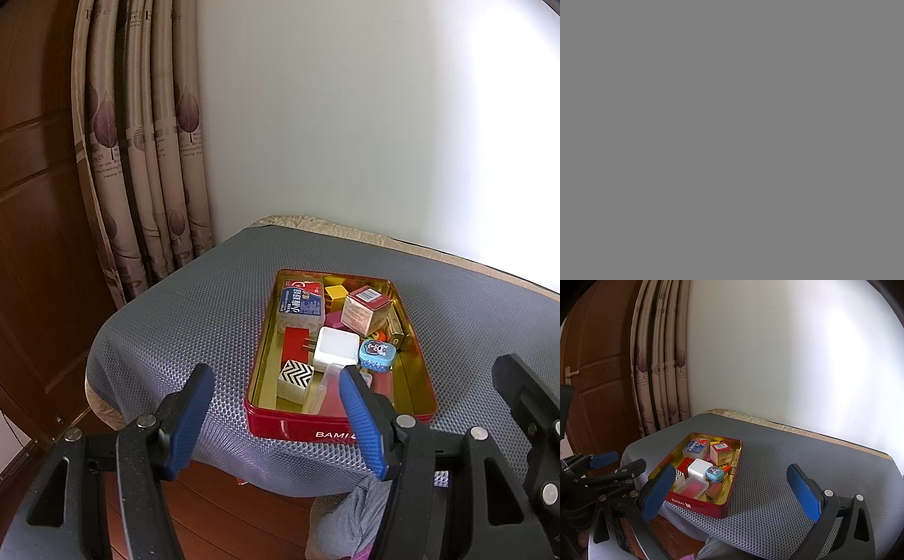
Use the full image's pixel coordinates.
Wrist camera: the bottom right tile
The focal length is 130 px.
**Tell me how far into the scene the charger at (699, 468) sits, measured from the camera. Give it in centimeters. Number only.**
31.7

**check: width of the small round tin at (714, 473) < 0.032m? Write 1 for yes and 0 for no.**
0

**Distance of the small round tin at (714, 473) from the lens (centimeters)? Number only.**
30.0

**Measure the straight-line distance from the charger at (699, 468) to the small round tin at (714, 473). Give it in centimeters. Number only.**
4.3

